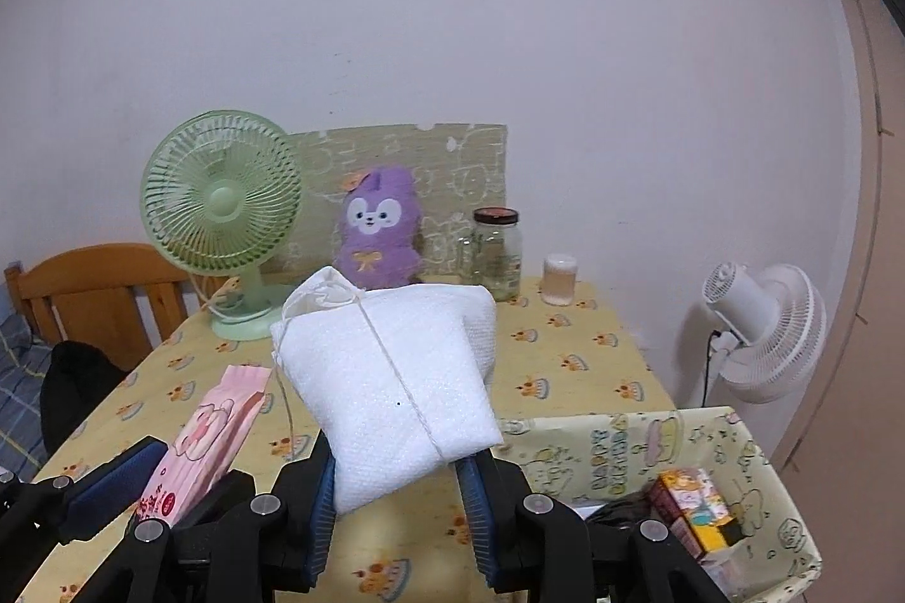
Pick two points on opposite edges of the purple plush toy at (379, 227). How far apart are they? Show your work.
Actual span ~ 12.5 cm
Edges: (340, 227), (416, 228)
Span in the image = sqrt((416 - 340)**2 + (228 - 227)**2) = 76 px
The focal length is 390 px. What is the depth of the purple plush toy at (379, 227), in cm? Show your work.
Depth = focal length * actual span / span in the image = 390 * 12.5 / 76 = 64.1 cm
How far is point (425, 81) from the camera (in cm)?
56.1
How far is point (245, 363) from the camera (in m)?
0.490
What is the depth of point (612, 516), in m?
0.178
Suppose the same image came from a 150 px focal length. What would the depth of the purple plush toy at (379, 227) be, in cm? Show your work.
Depth = focal length * actual span / span in the image = 150 * 12.5 / 76 = 24.7 cm
